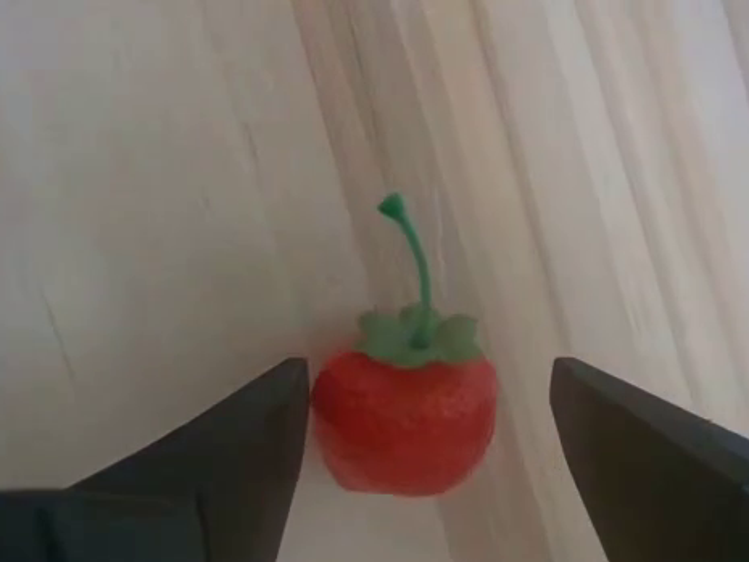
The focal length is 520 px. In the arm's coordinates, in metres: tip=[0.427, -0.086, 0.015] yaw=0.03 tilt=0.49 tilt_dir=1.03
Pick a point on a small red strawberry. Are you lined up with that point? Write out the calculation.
Small red strawberry: pixel (405, 392)
Spot straight below the gripper: (428, 369)
Offset right in the picture ≈ -0.006 m
Offset up in the picture ≈ -0.005 m
Picture right, in the arm's axes = (cos(yaw), sin(yaw)) = (cos(0.03), sin(0.03)) = (1.000, 0.030)
Picture up, in the arm's axes = (-sin(yaw), cos(yaw)) = (-0.030, 1.000)
Move = offset right × picture right + offset up × picture up = -0.006 × (1.000, 0.030) + (-0.005) × (-0.030, 1.000) = (-0.006, -0.005) m
New position = tip + move = (0.427, -0.086) + (-0.006, -0.005) = (0.421, -0.091) m
Distance to move = √((-0.006)² + (-0.005)²) = 0.008 m
Lined up (within 0.02 m)? 0.008 < 0.02, so yes
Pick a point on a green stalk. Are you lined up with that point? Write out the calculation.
Green stalk: pixel (390, 208)
Spot straight below the gripper: (428, 369)
Offset right in the picture ≈ -0.004 m
Offset up in the picture ≈ 0.038 m
Picture right, in the arm's axes = (cos(yaw), sin(yaw)) = (cos(0.03), sin(0.03)) = (1.000, 0.030)
Picture up, in the arm's axes = (-sin(yaw), cos(yaw)) = (-0.030, 1.000)
Move = offset right × picture right + offset up × picture up = -0.004 × (1.000, 0.030) + 0.038 × (-0.030, 1.000) = (-0.005, 0.038) m
New position = tip + move = (0.427, -0.086) + (-0.005, 0.038) = (0.422, -0.048) m
Distance to move = √((-0.005)² + 0.038²) = 0.038 m
Lined up (within 0.02 m)? 0.038 ≥ 0.02, so no
